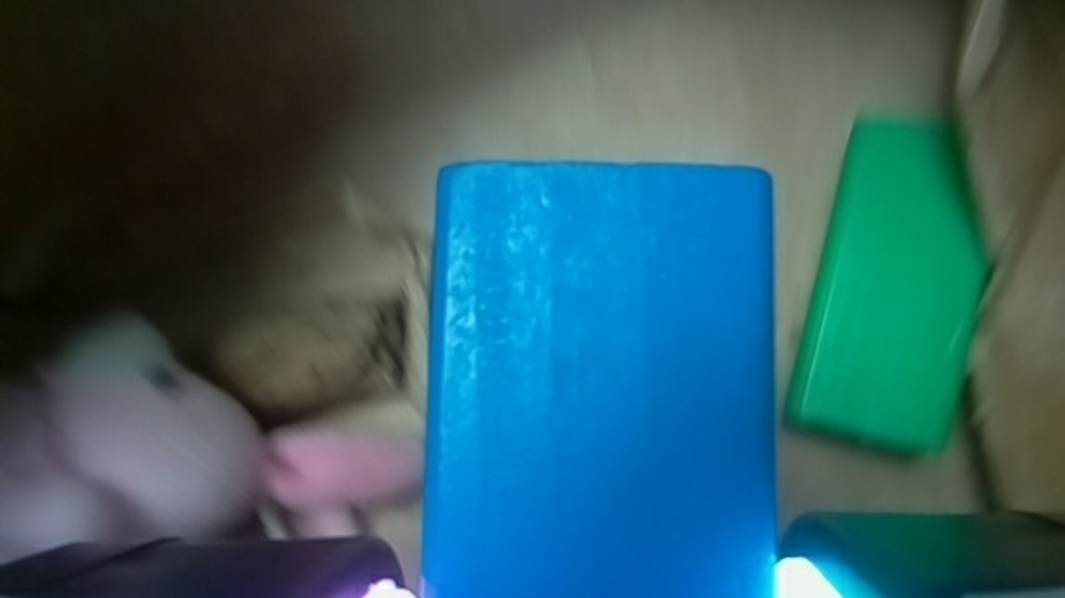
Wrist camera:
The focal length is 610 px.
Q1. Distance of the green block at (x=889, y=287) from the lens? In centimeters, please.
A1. 11.1cm

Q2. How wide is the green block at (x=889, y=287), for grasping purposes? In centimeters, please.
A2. 2.8cm

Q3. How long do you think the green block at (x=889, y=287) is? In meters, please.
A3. 0.063m

